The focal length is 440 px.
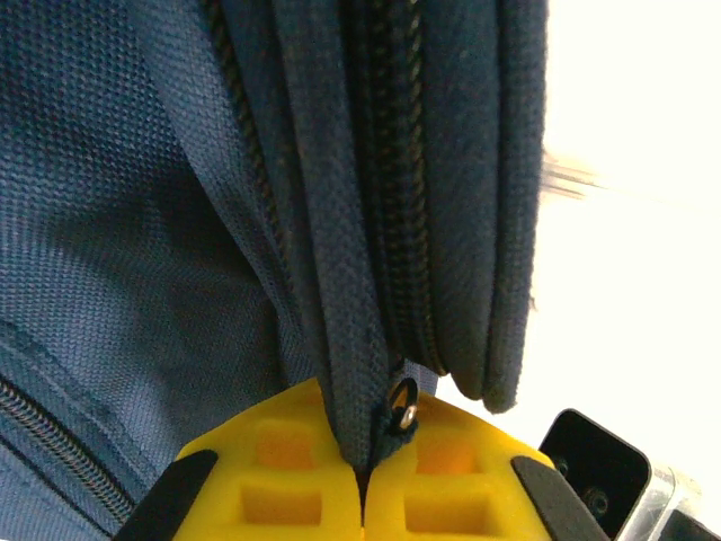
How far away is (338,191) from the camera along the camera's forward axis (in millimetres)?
52

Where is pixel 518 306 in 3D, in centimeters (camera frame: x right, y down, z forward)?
(2.1, 0.5, 5.9)

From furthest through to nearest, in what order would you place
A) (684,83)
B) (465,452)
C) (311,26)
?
(684,83), (465,452), (311,26)

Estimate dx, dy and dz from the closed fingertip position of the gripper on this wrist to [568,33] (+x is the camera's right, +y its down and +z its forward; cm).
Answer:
(23.5, -29.5, 39.6)

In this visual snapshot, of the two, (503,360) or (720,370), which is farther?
(720,370)

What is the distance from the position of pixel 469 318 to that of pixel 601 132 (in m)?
0.657

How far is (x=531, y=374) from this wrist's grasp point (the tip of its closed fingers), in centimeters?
61.0

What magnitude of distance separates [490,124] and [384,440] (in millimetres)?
45

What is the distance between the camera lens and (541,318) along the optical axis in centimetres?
66.4

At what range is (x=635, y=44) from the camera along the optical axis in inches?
18.51

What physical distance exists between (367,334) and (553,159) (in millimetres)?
735

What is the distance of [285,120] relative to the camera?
0.166ft

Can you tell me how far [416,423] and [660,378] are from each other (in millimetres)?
692

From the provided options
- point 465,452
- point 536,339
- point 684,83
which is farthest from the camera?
point 536,339

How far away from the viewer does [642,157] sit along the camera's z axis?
1.998ft

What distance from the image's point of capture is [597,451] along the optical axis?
0.140 meters

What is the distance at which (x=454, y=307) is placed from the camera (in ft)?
0.199

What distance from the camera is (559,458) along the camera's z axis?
5.95 inches

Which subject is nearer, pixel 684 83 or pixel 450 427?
pixel 450 427

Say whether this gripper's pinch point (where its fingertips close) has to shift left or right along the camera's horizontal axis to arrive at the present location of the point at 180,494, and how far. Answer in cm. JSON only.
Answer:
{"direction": "left", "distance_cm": 2.3}

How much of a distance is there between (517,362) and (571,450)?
0.111 metres

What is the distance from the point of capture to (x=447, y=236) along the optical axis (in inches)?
2.21

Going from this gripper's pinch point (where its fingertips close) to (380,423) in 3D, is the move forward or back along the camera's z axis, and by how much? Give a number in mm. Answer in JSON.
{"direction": "back", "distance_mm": 32}

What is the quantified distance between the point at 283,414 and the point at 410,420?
23 millimetres

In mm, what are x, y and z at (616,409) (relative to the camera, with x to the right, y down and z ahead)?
(356, 195, 603)

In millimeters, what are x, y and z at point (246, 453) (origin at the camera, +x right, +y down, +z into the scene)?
(-16, 27, 63)

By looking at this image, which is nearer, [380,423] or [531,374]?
[380,423]
